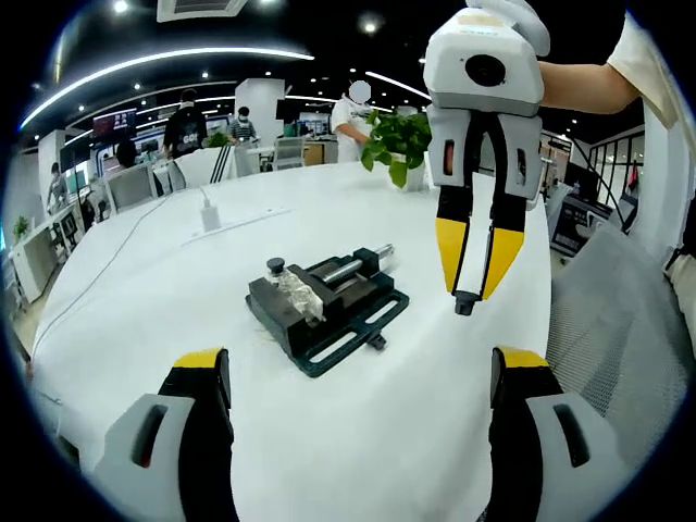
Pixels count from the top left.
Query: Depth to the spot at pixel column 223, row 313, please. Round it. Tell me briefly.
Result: About 23cm.
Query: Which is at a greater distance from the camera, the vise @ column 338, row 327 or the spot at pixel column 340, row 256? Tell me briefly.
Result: The spot at pixel column 340, row 256 is deeper.
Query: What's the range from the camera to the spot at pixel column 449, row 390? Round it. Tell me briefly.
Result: Maybe 16cm.
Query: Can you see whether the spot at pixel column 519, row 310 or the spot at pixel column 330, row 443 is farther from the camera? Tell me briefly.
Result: That would be the spot at pixel column 519, row 310.
